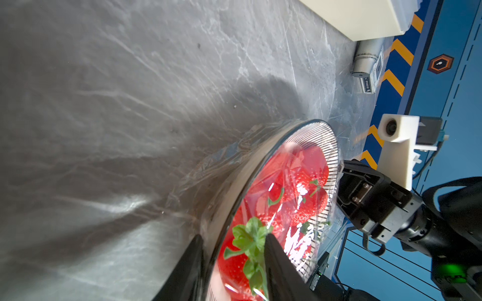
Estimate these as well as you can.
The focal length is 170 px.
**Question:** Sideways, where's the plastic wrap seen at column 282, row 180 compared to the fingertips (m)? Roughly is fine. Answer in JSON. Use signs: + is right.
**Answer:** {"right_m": 0.03}

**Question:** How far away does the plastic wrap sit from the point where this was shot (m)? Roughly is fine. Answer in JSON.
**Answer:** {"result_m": 0.12}

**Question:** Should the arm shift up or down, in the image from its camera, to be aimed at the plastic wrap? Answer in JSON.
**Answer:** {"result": "up"}

